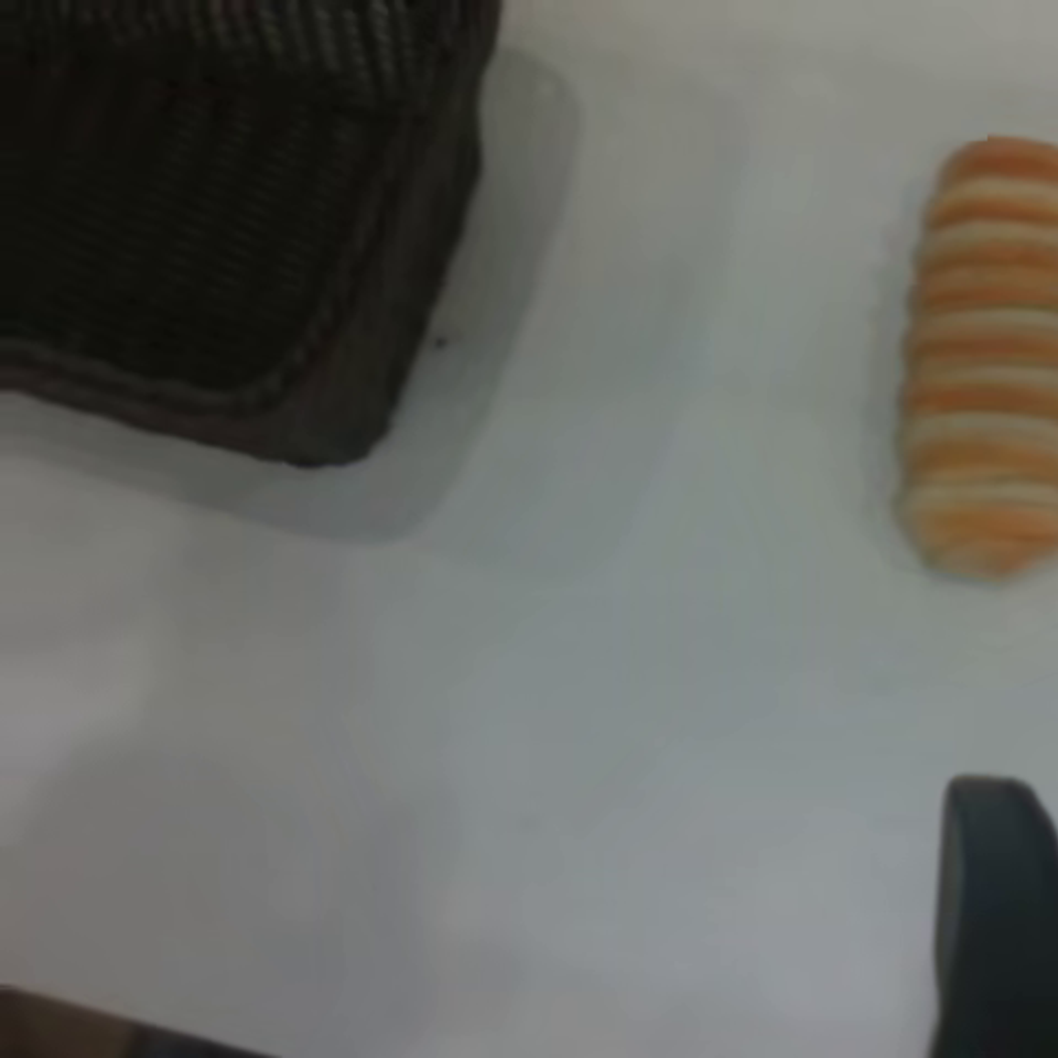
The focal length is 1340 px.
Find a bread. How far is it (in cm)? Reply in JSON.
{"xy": [1006, 340], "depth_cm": 41.5}
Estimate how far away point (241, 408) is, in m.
0.376
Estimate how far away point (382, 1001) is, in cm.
41.7
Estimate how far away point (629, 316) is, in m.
0.483
